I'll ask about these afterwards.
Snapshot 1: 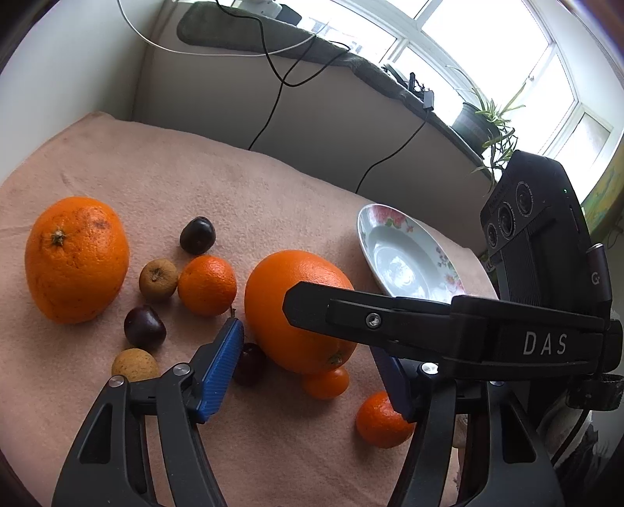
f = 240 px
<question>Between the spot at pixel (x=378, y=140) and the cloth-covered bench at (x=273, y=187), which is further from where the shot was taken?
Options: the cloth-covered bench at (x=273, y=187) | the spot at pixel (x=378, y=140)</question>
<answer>the spot at pixel (x=378, y=140)</answer>
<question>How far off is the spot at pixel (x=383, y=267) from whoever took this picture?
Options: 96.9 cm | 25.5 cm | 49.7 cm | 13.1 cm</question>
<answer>25.5 cm</answer>
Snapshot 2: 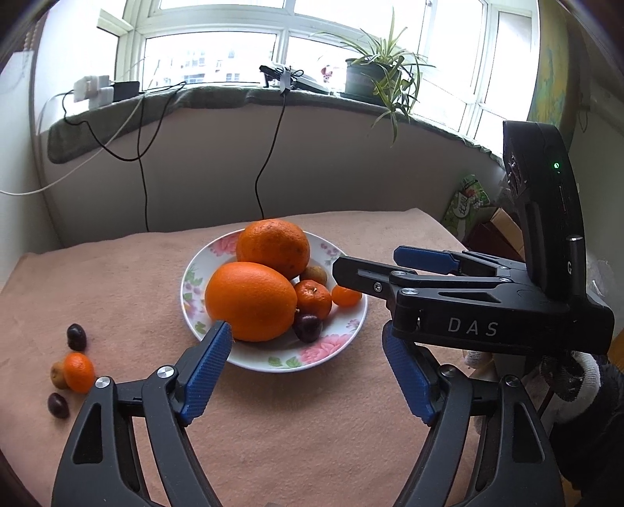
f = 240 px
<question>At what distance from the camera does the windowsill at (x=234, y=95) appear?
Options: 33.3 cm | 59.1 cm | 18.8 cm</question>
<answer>33.3 cm</answer>
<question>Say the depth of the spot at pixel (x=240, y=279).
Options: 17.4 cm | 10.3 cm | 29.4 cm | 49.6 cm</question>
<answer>17.4 cm</answer>
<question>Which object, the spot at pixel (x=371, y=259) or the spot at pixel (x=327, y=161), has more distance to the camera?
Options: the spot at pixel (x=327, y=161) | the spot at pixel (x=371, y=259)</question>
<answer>the spot at pixel (x=327, y=161)</answer>
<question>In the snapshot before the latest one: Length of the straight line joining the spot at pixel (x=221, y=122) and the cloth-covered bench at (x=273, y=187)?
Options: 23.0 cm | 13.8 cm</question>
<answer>23.0 cm</answer>
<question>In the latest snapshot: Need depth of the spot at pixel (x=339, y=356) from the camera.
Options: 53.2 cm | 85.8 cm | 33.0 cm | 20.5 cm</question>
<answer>20.5 cm</answer>
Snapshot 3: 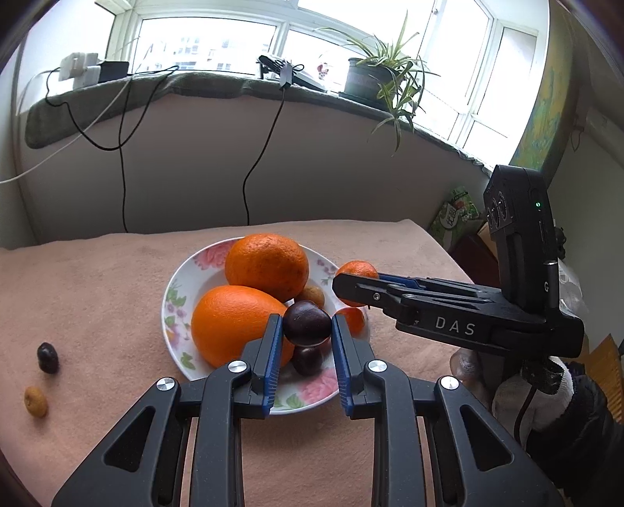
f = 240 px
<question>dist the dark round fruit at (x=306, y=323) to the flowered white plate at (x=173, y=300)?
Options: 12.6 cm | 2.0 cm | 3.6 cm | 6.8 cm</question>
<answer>12.6 cm</answer>
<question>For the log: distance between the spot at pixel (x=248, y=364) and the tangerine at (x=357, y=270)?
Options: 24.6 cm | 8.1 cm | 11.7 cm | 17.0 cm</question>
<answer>11.7 cm</answer>
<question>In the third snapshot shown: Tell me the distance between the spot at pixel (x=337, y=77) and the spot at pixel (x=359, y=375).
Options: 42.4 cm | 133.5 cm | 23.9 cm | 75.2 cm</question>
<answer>133.5 cm</answer>
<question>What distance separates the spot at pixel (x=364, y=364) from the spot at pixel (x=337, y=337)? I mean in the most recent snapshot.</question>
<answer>2.1 cm</answer>
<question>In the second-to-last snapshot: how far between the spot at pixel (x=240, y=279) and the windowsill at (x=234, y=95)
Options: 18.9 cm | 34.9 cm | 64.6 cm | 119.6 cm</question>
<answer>34.9 cm</answer>
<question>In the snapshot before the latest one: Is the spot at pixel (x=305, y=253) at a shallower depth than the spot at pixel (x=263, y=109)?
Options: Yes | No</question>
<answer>Yes</answer>
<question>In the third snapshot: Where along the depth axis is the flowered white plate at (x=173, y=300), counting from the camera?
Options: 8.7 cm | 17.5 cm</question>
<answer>17.5 cm</answer>
